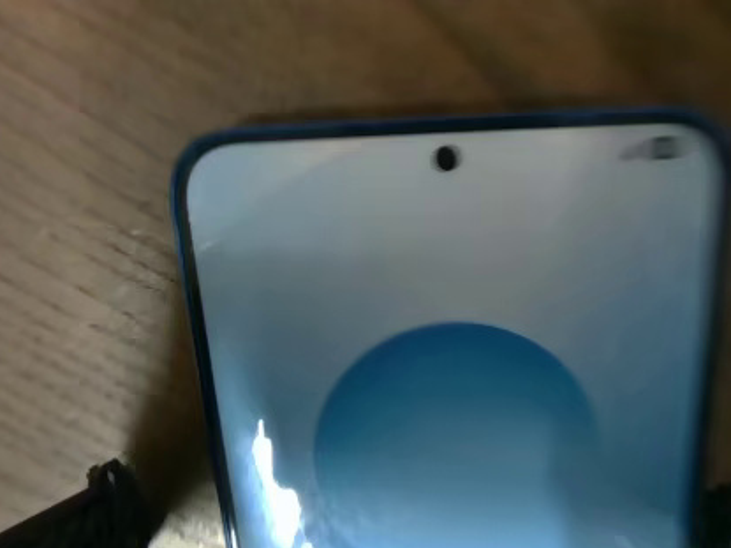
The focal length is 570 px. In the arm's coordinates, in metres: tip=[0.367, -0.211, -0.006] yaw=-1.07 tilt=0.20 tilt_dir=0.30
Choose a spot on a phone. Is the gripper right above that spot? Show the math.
Phone: at (450, 270)
Where the gripper would land: (415, 518)
Offset right in the image ~ 0.005 m
Offset up in the image ~ 0.042 m
Image right, in the arm's axes = (cos(yaw), sin(yaw)) = (cos(-1.07), sin(-1.07)) = (0.480, -0.877)
Image up, in the arm's axes = (-sin(yaw), cos(yaw)) = (0.877, 0.480)
Move = offset right * image right + offset up * image up = 0.005 * (0.480, -0.877) + 0.042 * (0.877, 0.480) = (0.039, 0.016) m
Target = tip + move = (0.367, -0.211) + (0.039, 0.016) = (0.406, -0.195) m
Length of the move = sqrt(0.039**2 + 0.016**2) = 0.042 m
Lined up (within 0.02 m)? 0.042 >= 0.02, so no
